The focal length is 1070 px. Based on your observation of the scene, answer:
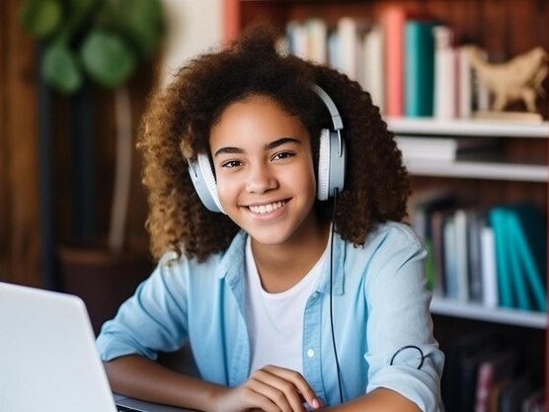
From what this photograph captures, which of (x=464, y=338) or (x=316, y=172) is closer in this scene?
(x=316, y=172)

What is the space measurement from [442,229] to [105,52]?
119cm

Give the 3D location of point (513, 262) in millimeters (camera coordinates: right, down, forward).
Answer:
(611, 144, 2737)

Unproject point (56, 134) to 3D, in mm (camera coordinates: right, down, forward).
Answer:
(-749, -244, 3680)

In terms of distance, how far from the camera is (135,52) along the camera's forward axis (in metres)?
3.39

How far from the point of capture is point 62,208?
3751 mm

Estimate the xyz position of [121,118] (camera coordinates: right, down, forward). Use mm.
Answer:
(-513, -295, 3597)

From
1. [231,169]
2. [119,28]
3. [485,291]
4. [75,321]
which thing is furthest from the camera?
[119,28]

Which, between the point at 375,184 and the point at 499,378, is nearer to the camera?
the point at 375,184

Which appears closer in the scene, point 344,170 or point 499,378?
point 344,170

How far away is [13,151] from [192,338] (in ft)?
6.77

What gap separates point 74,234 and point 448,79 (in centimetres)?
158

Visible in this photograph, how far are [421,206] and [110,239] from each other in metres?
1.20

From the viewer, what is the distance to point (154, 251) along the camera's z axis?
1735 millimetres

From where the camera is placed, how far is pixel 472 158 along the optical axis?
283cm

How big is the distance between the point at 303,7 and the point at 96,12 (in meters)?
0.72

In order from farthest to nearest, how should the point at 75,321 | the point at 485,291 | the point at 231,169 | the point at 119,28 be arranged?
1. the point at 119,28
2. the point at 485,291
3. the point at 231,169
4. the point at 75,321

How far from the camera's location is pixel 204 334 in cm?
167

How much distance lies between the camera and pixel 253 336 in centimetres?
162

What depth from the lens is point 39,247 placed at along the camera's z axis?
3684mm

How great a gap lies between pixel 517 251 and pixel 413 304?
4.49 feet

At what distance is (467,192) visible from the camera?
3059 mm

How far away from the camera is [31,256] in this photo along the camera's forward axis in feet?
12.1
